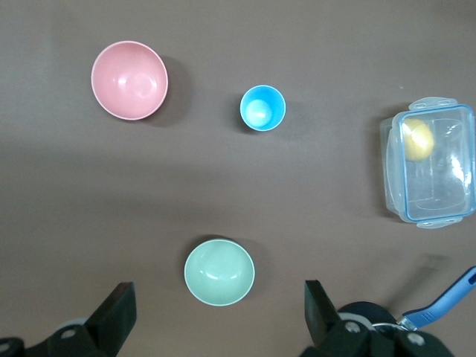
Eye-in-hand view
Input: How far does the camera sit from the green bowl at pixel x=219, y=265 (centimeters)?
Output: 59.6
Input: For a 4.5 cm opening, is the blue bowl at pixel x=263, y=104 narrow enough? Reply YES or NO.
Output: NO
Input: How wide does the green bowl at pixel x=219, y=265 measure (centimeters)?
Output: 13.7
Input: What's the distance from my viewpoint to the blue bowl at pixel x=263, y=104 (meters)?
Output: 0.554
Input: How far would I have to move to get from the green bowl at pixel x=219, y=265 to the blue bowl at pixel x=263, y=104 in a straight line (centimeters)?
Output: 33.8
